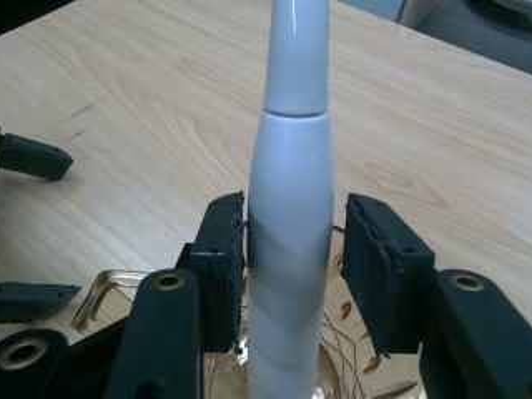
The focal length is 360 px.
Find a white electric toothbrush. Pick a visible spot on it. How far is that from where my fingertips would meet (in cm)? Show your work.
Where the fingertips would meet: pixel (292, 220), depth ≈ 11.2 cm
White electric toothbrush: pixel (290, 211), depth ≈ 8.7 cm
Ahead = object depth − fingertip depth = 8.7 − 11.2 = -2.5 cm
Right of the fingertips ≈ -0.3 cm
Down from the fingertips ≈ -0.3 cm
Total distance = √(ahead² + right² + down²) = √((-2.5)² + (-0.3)² + (-0.3)²) = 2.5 cm
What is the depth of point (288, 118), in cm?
8.2
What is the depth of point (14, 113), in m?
0.287
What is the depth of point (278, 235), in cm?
8.9
